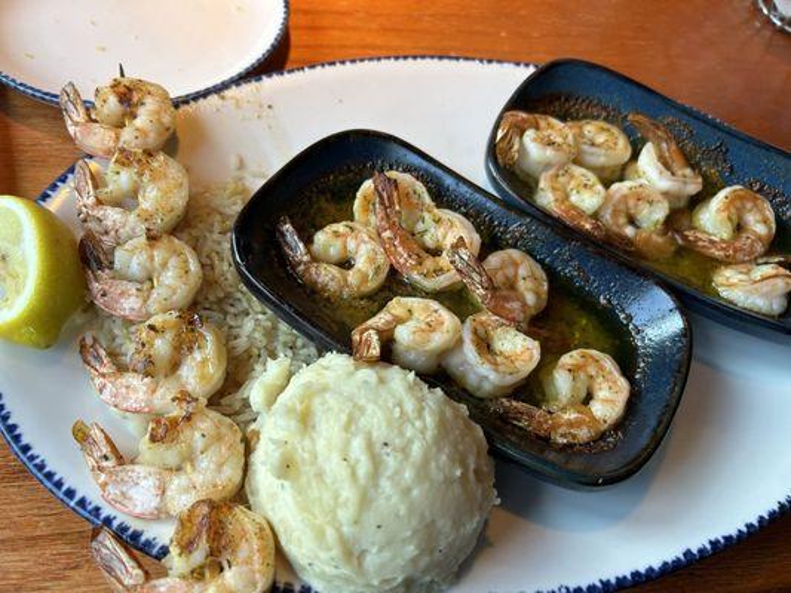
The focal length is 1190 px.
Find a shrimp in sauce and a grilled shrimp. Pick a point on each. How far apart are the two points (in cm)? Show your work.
Shrimp in sauce: pixel (408, 334), depth ≈ 43.4 cm
Grilled shrimp: pixel (168, 461), depth ≈ 41.6 cm
Difference across the image ≈ 9.5 cm
Depth difference = 43.4 - 41.6 = 1.8 cm
Total distance = √(difference across the image² + depth difference²) = √(9.5² + 1.8²) = 9.7 cm
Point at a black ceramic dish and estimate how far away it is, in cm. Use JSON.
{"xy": [496, 224], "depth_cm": 49.5}
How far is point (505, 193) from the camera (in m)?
0.507
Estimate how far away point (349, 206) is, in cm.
50.8
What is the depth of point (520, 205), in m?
0.503
